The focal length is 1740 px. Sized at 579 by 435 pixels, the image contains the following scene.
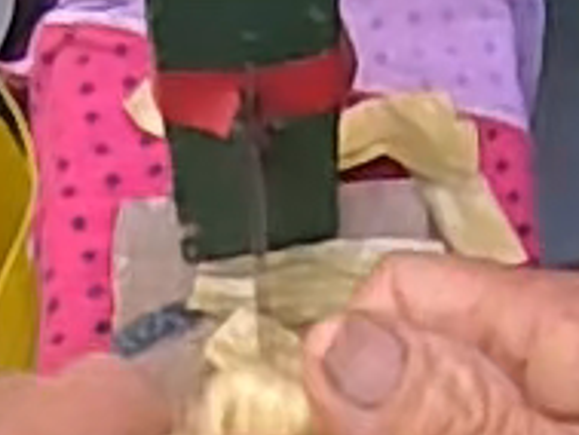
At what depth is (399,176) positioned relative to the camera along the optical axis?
0.440 m

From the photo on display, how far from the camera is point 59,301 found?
0.434 m

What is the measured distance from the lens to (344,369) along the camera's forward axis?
0.900ft

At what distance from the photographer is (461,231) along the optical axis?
442mm

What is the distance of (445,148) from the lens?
45.1cm

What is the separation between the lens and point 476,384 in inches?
10.88

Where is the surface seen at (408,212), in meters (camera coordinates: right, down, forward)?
(0.029, -0.001, 0.432)

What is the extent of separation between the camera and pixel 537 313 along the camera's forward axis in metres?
0.298

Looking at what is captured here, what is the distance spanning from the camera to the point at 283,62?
14.15 inches

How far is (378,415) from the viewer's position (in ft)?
0.904
